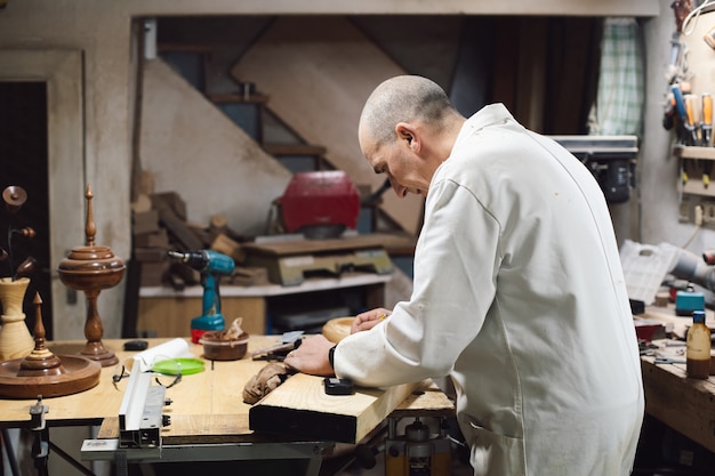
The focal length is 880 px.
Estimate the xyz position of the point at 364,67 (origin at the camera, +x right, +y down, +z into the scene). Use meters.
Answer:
(0.05, -1.21, 6.24)

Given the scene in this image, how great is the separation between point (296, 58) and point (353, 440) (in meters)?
4.47

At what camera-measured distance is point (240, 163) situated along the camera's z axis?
227 inches

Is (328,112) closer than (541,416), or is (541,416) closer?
(541,416)

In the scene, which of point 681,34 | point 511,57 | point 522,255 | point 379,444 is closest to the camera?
point 522,255

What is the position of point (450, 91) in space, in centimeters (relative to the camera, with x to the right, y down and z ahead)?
(68, -107, 641)

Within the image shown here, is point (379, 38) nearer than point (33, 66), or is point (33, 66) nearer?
point (33, 66)

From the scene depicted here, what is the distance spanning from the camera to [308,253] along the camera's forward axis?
5.02 m

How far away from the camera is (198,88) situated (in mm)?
5930

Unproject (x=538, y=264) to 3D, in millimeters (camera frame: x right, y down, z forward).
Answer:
(402, 58, 1953)

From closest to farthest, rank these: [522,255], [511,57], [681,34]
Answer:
1. [522,255]
2. [681,34]
3. [511,57]

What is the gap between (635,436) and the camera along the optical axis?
2158 mm

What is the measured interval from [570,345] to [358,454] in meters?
0.90

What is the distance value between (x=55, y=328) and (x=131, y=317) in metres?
0.38

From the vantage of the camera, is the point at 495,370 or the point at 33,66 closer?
the point at 495,370

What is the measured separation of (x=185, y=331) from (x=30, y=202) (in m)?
1.04

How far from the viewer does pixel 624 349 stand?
2.04 m

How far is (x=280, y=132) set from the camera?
618cm

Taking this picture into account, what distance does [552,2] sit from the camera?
452 centimetres

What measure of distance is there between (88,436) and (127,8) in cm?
217

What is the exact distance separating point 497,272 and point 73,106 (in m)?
3.07

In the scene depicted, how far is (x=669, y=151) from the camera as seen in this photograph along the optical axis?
4328mm

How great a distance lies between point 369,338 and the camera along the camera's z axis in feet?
6.86
